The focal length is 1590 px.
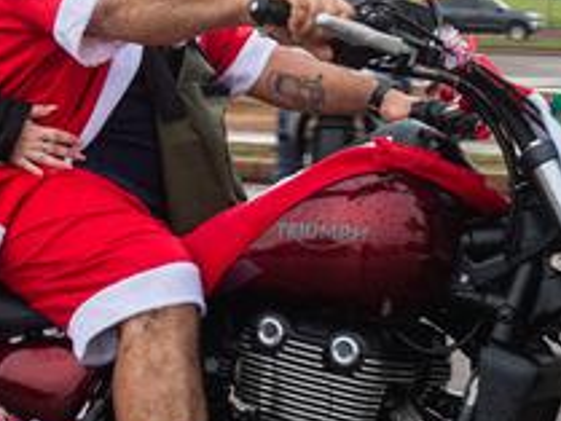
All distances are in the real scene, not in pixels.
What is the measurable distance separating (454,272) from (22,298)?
2.93 feet

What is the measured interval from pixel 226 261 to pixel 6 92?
62cm

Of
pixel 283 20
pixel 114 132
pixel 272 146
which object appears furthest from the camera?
pixel 272 146

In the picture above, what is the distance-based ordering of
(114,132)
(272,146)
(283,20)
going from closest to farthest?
1. (283,20)
2. (114,132)
3. (272,146)

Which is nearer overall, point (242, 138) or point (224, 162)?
point (224, 162)

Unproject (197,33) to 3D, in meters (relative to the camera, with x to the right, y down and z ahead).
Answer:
(-0.15, -0.32, 2.86)

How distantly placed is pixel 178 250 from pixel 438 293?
0.50 meters

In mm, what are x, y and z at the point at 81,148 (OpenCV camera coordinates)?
(-397, -124, 3181)

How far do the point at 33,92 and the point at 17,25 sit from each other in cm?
14

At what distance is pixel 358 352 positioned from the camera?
9.34ft

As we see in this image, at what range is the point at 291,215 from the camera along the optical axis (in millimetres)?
2855

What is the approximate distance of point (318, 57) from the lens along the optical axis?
11.9ft

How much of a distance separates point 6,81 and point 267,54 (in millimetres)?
660

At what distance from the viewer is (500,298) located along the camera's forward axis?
282 centimetres

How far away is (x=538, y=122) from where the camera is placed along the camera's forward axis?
111 inches

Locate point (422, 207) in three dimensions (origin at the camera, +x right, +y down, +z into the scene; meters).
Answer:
(0.25, 0.00, 2.84)

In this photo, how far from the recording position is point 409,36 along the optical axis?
9.07 feet

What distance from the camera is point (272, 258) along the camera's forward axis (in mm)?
2891

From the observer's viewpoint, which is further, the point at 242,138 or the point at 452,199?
the point at 242,138

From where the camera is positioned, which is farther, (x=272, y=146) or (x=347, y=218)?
(x=272, y=146)

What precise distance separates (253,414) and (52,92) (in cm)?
76

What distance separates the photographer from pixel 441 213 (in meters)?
2.87

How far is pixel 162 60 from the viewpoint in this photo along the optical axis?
3245 millimetres
